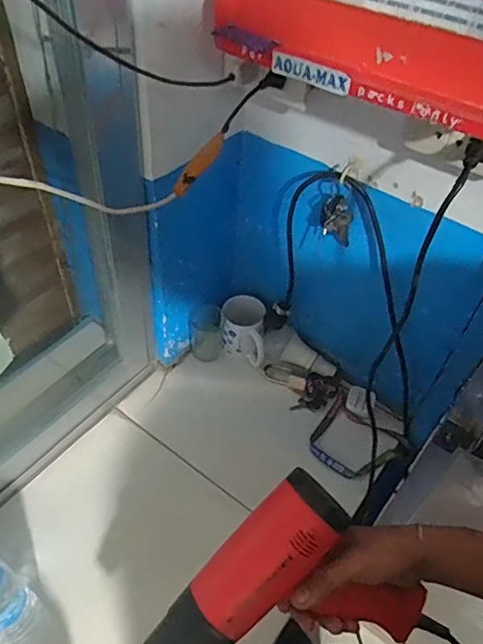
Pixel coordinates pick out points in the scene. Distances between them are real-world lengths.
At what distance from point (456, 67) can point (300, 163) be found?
330 mm

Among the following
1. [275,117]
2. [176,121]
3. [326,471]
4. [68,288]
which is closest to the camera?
[176,121]

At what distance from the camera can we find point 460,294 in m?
0.704

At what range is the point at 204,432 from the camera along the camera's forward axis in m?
0.875

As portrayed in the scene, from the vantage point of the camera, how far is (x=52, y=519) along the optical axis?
73.5 cm

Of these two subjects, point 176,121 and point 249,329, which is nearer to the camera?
point 176,121

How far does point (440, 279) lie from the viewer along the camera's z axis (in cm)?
70.7

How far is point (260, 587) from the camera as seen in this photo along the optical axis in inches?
17.46

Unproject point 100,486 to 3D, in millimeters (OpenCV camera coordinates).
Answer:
(-212, 248, 764)

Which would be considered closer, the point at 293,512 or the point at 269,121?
the point at 293,512

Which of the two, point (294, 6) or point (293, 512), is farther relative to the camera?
point (294, 6)

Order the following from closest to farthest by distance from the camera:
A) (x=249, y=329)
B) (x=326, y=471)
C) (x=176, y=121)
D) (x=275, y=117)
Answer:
(x=176, y=121) → (x=275, y=117) → (x=326, y=471) → (x=249, y=329)

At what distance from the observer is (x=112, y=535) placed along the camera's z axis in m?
0.723

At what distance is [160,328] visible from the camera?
2.869 feet

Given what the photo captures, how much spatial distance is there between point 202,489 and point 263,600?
36.5 cm

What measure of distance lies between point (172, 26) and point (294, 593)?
0.581 metres

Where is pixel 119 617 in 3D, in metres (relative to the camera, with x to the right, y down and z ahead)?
(-0.162, 0.392, 0.669)

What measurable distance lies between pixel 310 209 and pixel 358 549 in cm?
49.9

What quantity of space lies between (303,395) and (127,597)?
430mm

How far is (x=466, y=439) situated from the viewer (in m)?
0.752

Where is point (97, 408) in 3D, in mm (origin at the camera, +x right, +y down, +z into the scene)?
(-250, 150, 881)

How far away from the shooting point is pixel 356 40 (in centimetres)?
48.8

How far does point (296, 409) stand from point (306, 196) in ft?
1.227
